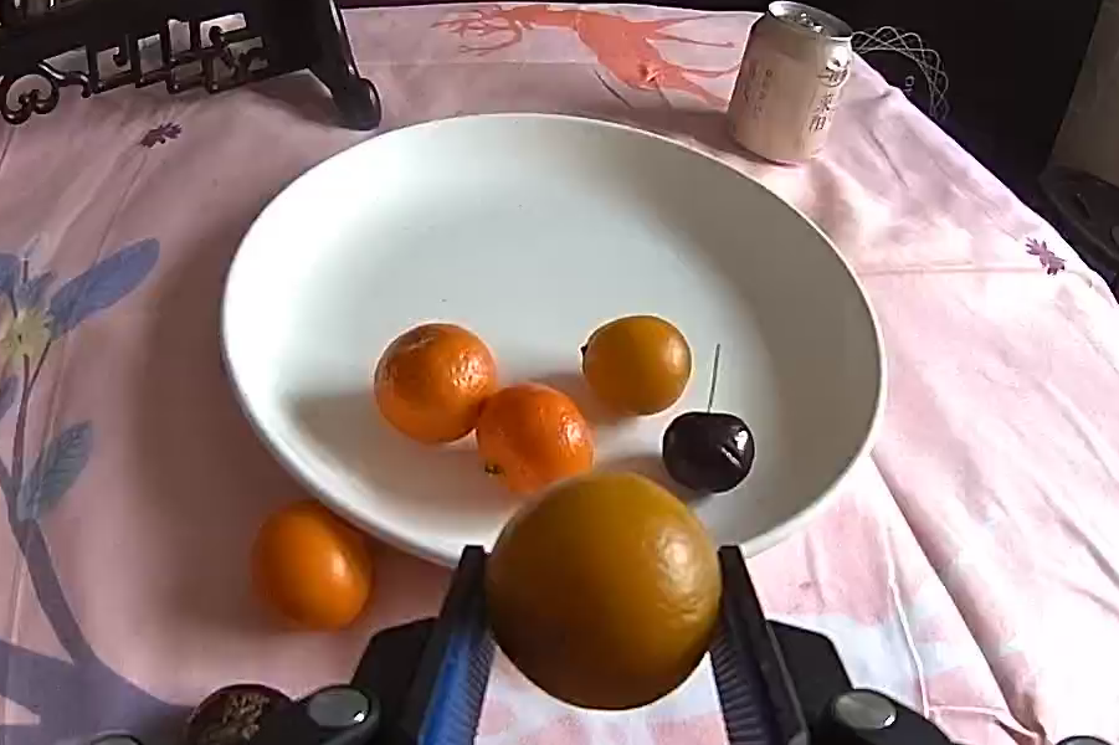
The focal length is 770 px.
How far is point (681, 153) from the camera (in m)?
0.371
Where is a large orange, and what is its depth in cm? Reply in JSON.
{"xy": [435, 375], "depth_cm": 23.5}
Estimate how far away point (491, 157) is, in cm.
36.3
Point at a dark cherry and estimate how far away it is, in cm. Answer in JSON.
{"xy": [704, 448], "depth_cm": 24.7}
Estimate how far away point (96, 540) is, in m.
0.211
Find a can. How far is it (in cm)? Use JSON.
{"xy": [800, 50], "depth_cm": 39.8}
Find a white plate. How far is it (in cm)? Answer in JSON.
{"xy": [532, 230], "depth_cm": 35.2}
